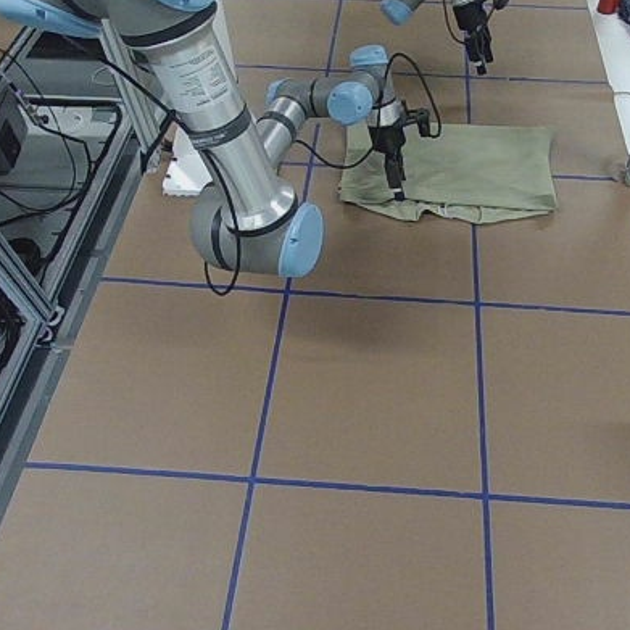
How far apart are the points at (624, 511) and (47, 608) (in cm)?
92.8
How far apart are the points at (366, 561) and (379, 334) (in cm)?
43.1
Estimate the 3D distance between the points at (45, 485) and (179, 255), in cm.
53.1
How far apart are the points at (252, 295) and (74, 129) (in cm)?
192.9
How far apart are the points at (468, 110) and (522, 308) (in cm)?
66.6
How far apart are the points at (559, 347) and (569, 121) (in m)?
0.722
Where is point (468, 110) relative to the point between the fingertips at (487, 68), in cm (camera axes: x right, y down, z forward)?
-4.0, 8.8, 6.4
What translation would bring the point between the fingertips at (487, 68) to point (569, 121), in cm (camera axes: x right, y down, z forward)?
22.5, 12.9, 3.1
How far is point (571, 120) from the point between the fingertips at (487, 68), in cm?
26.4
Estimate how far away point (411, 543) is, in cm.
96.1
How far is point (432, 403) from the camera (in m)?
1.108
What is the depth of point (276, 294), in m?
1.253
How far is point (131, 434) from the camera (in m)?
1.067
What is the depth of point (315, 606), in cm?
91.1
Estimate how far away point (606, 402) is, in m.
1.112
